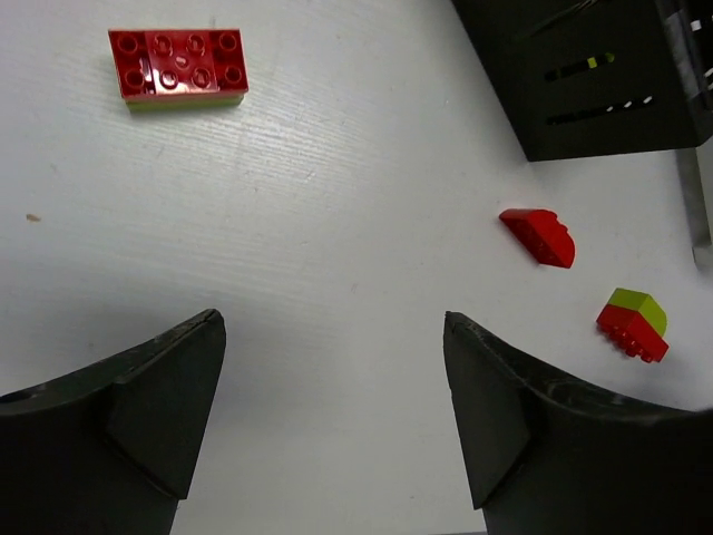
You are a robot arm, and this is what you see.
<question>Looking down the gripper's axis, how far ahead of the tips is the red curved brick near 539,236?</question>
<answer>Around 15.4 cm forward.</answer>
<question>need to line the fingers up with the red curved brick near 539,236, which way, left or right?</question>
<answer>My answer: right.</answer>
